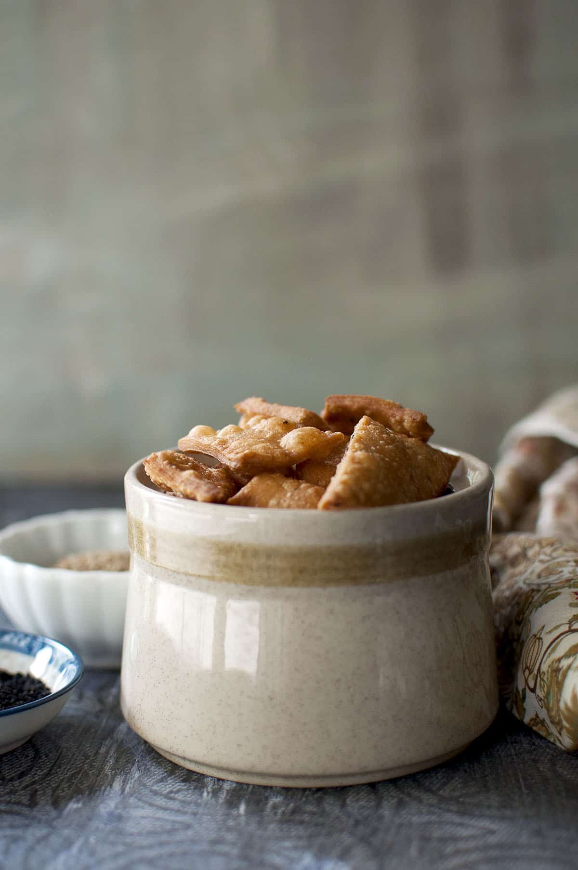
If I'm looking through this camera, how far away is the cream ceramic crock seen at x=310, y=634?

14.9 inches

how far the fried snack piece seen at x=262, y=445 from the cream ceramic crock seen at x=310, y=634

2.4 inches

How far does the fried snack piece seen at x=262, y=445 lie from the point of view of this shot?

15.8 inches

